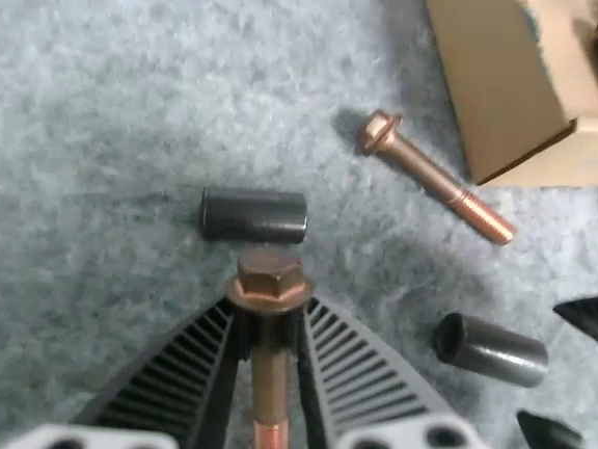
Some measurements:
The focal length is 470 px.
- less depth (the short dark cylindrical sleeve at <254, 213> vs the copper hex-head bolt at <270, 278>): copper hex-head bolt
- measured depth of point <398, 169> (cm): 19.0
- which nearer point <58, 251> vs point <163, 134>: point <58, 251>
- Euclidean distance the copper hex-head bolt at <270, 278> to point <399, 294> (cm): 8.2
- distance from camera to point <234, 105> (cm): 18.0
